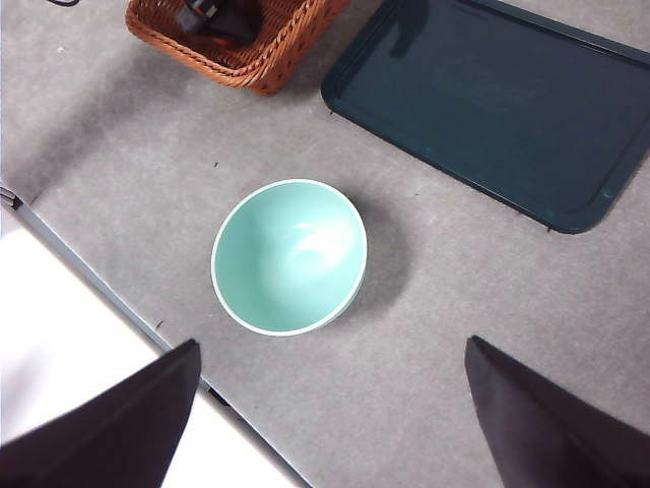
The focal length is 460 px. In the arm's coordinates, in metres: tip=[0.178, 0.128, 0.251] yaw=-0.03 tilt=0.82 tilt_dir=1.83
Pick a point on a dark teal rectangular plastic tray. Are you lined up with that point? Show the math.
Dark teal rectangular plastic tray: at (526, 106)
Going straight down, the gripper lands at: (426, 409)
Error right in the picture: about 0.099 m
Error up in the picture: about 0.232 m
Picture right, in the arm's axes = (cos(yaw), sin(yaw)) = (cos(-0.03), sin(-0.03)) = (1.000, -0.030)
Picture up, in the arm's axes = (-sin(yaw), cos(yaw)) = (0.030, 1.000)
Move = error right * picture right + error up * picture up = 0.099 * (1.000, -0.030) + 0.232 * (0.030, 1.000) = (0.106, 0.229) m
Goal = tip + move = (0.178, 0.128) + (0.106, 0.229) = (0.284, 0.357) m
Distance to move = sqrt(0.106^2 + 0.229^2) = 0.252 m
Lined up (within 0.02 m)? 0.252 >= 0.02, so no
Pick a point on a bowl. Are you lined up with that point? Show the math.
Bowl: at (289, 251)
Going straight down, the gripper lands at: (426, 409)
Error right in the picture: about -0.104 m
Error up in the picture: about 0.125 m
Picture right, in the arm's axes = (cos(yaw), sin(yaw)) = (cos(-0.03), sin(-0.03)) = (1.000, -0.030)
Picture up, in the arm's axes = (-sin(yaw), cos(yaw)) = (0.030, 1.000)
Move = error right * picture right + error up * picture up = -0.104 * (1.000, -0.030) + 0.125 * (0.030, 1.000) = (-0.100, 0.128) m
Goal = tip + move = (0.178, 0.128) + (-0.100, 0.128) = (0.078, 0.256) m
Distance to move = sqrt((-0.100)^2 + 0.128^2) = 0.162 m
Lined up (within 0.02 m)? 0.162 >= 0.02, so no
